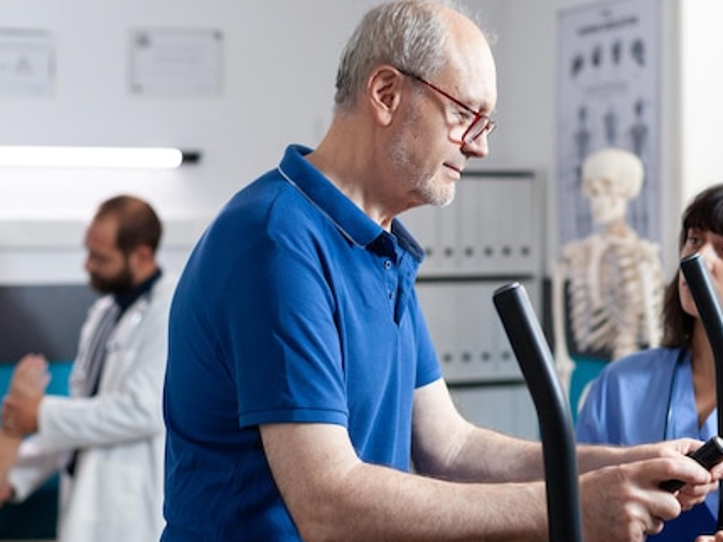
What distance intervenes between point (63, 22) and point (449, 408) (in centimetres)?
256

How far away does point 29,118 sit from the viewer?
4.19 m

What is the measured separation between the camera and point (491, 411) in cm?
439

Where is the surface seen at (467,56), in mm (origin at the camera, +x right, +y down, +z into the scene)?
(124, -252, 1734)

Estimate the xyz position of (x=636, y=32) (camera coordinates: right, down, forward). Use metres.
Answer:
(0.74, -0.64, 3.95)

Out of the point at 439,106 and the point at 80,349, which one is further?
the point at 80,349

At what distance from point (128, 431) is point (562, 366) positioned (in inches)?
46.5

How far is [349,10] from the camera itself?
14.9 ft

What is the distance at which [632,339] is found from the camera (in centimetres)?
380

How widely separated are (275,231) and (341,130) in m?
0.22

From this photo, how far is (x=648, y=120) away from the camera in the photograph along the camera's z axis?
389 centimetres

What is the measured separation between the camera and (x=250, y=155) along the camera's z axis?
4413 mm

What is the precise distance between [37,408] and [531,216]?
160 cm

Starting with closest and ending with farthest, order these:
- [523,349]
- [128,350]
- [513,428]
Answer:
[523,349], [128,350], [513,428]

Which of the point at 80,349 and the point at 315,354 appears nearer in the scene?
the point at 315,354

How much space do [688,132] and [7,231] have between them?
1.86 meters

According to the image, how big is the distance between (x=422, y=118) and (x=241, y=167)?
8.91 feet

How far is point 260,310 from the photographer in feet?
5.18

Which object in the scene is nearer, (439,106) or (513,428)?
(439,106)

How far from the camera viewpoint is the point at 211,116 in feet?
14.4

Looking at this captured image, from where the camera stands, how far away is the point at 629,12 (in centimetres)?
399

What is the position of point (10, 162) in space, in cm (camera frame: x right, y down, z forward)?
(-98, -30, 418)

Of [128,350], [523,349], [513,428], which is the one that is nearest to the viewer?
[523,349]
